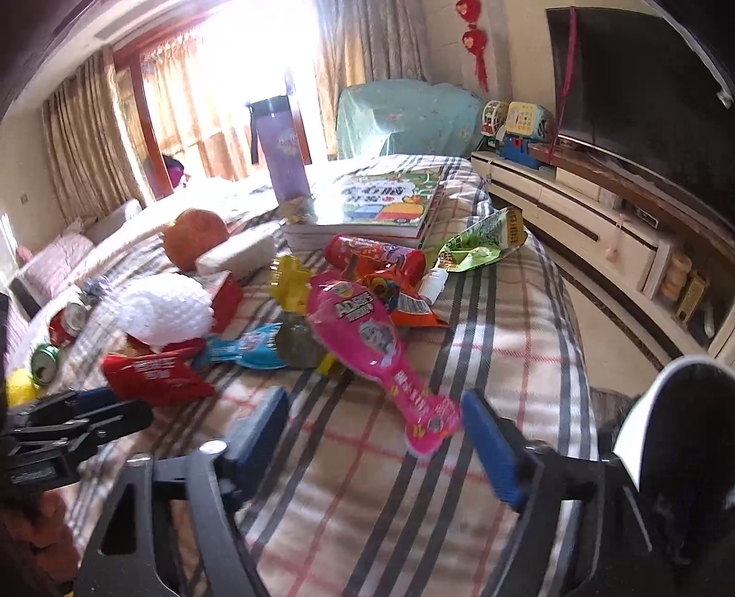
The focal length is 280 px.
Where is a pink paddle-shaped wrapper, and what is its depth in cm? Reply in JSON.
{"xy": [368, 340], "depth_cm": 13.1}
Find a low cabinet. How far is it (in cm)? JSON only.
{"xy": [597, 239], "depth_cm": 78.1}
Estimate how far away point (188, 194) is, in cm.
152.4
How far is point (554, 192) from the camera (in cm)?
91.6
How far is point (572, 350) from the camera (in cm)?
15.1
